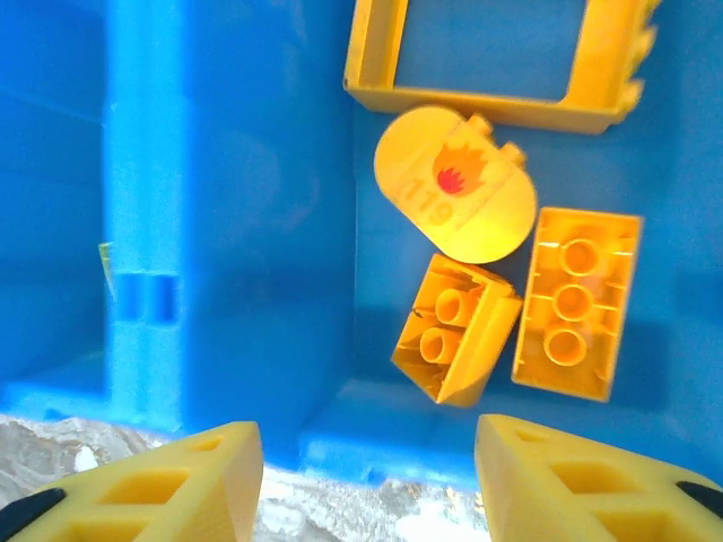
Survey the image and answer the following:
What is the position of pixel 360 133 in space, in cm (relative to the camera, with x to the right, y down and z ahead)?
(-0.1, -6.1, 19.6)

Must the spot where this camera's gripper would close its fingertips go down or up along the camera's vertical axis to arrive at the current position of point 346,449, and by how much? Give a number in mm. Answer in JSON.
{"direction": "down", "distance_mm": 25}

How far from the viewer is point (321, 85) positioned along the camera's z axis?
16.5 centimetres

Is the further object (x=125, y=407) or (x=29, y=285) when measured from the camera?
(x=29, y=285)

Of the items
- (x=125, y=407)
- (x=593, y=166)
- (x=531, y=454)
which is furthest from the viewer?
(x=593, y=166)

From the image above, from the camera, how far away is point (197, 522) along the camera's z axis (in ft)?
0.20

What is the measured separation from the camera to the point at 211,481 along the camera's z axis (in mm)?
67

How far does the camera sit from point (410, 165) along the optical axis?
0.16m

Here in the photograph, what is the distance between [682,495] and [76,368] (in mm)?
247

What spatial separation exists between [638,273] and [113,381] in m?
0.17

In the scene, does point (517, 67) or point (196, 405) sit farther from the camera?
point (517, 67)

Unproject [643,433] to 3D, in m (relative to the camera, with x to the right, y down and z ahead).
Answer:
(0.099, 0.057, 0.154)

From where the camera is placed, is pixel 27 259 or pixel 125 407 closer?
pixel 125 407

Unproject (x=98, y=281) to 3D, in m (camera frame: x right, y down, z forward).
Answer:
(-0.150, 0.006, 0.248)

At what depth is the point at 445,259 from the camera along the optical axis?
0.533 feet

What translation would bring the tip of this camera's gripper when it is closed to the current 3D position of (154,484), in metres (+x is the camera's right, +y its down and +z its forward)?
(-0.035, 0.000, -0.022)

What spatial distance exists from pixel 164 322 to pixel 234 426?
0.103 ft

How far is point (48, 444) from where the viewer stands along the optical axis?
0.27 meters

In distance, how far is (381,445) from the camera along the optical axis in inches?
5.73

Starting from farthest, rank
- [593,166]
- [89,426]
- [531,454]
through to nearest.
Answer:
[89,426], [593,166], [531,454]

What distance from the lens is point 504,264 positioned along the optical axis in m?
0.18

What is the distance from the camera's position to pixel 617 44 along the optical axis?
15.0 cm

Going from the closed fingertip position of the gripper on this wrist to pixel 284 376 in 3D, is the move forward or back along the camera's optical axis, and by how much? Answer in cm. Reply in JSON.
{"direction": "forward", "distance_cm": 5.1}

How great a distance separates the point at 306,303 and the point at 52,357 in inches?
6.23

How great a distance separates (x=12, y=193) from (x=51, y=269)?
40mm

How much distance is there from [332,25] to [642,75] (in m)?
0.12

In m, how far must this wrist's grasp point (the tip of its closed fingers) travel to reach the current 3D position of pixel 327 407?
0.08
